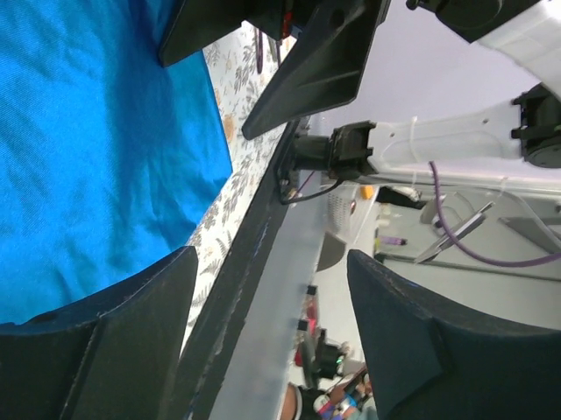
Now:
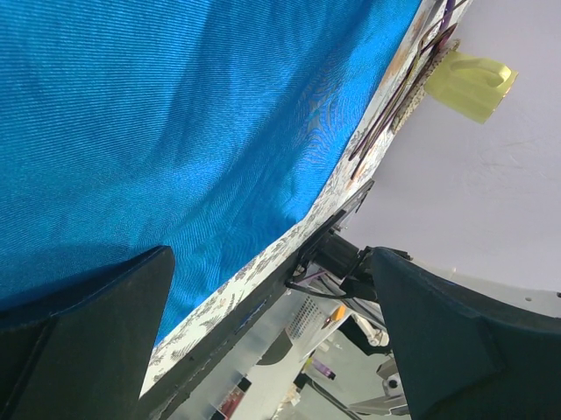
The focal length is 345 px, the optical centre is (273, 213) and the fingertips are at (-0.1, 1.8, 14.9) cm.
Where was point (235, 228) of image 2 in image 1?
[162, 215]
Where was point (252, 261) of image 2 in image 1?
[213, 208]
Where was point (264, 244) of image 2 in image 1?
[208, 200]
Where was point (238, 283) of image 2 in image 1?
[213, 229]
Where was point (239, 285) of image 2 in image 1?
[217, 230]
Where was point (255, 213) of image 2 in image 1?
[174, 195]
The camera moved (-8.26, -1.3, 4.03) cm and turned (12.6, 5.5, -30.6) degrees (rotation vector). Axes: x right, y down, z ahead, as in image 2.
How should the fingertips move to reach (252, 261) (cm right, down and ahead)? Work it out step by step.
Match in image 1: (213, 208)
Lens distortion: small
Corrected for the turn = (213, 208) rotated by (-12.6, -5.5, 30.6) degrees = (170, 242)
Disparity in x = 170 - 252 = -82 px
Pixels from centre = 170 - 273 = -103 px
Depth = (focal length × move right - pixels from centre × move ahead) / disparity = (345 × (-8.26) - (-103) × 4.03) / (-82) = (-2849.7 - (-415.09)) / (-82) = -2434.61 / (-82) = 29.7 cm
Right of the camera = (x - centre x) × depth / focal length = (252 - 273) × 29.7 / 345 = -1.8 cm
Down from the camera = (y - centre y) × depth / focal length = (261 - 213) × 29.7 / 345 = 4.1 cm
Offset = (right, down, depth) - fingertips = (-1.8, 4.1, 29.7) - (-0.1, 1.8, 14.9) = (-1.7, 2.3, 14.8) cm
If I closed now, would that point be between the fingertips? no
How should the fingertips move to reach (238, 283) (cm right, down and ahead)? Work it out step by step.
Match in image 1: (213, 229)
Lens distortion: small
Corrected for the turn = (213, 229) rotated by (-12.6, -5.5, 30.6) degrees = (158, 261)
Disparity in x = 158 - 238 = -80 px
Pixels from centre = 158 - 273 = -115 px
Depth = (focal length × move right - pixels from centre × move ahead) / disparity = (345 × (-8.26) - (-115) × 4.03) / (-80) = (-2849.7 - (-463.45)) / (-80) = -2386.25 / (-80) = 29.8 cm
Right of the camera = (x - centre x) × depth / focal length = (238 - 273) × 29.8 / 345 = -3.0 cm
Down from the camera = (y - centre y) × depth / focal length = (283 - 213) × 29.8 / 345 = 6.0 cm
Offset = (right, down, depth) - fingertips = (-3.0, 6.0, 29.8) - (-0.1, 1.8, 14.9) = (-2.9, 4.2, 14.9) cm
If I closed now, would that point be between the fingertips? no
